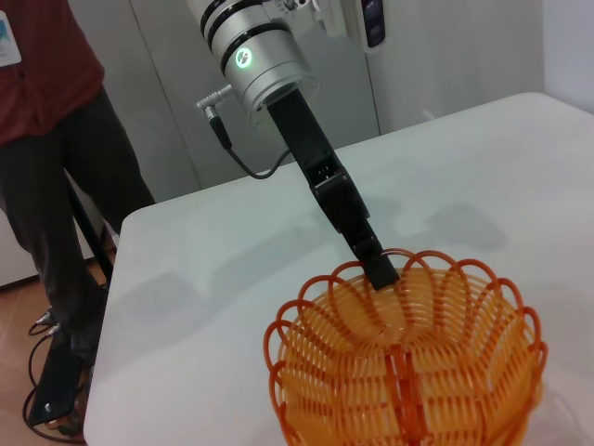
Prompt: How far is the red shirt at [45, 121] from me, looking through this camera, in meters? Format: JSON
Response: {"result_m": 1.15}

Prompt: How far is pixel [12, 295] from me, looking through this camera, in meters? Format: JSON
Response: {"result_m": 2.06}

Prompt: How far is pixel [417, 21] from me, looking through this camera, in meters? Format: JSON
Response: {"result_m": 1.35}

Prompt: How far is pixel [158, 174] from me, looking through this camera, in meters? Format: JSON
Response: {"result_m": 1.79}

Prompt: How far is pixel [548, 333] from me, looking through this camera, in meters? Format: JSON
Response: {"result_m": 0.42}

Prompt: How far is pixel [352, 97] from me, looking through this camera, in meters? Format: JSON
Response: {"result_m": 1.84}

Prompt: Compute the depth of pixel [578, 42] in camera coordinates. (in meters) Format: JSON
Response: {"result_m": 0.71}

